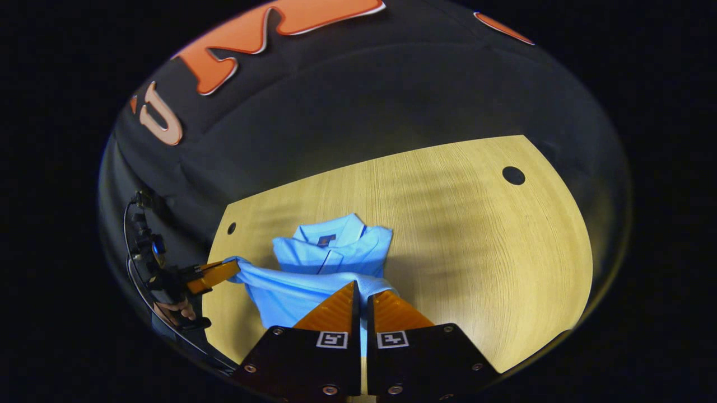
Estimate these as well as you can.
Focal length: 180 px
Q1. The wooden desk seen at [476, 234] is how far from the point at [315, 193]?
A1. ~362 millimetres

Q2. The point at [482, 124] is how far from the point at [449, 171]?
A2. ~145 millimetres

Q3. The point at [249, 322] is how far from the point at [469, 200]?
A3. ~537 millimetres

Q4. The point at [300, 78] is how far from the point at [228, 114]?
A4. ~173 millimetres

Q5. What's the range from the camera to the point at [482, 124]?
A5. ~273 millimetres

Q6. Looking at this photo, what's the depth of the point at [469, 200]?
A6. ~279 millimetres

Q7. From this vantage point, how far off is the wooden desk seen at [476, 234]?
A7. ~239 millimetres

